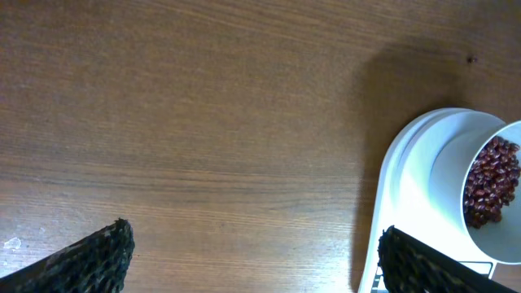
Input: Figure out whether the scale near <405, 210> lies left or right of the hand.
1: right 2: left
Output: 1
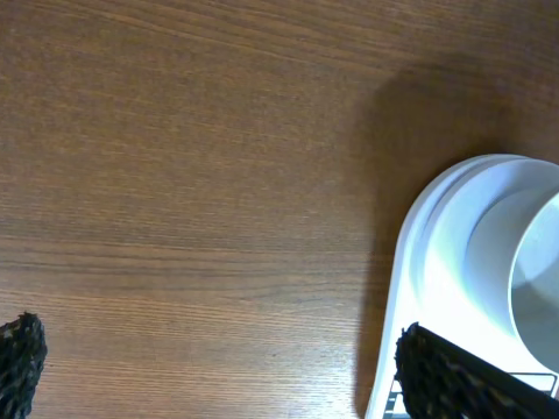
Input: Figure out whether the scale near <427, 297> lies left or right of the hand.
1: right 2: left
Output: 1
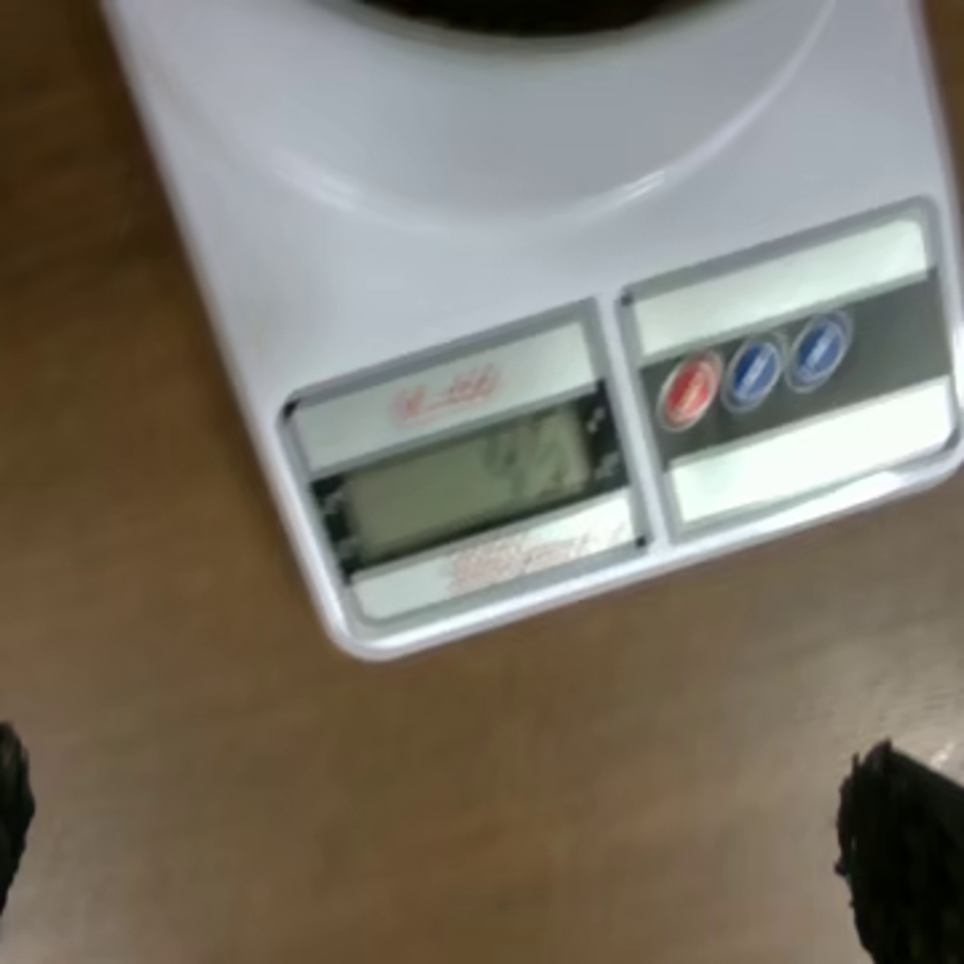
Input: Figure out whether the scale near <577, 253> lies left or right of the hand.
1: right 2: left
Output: 1
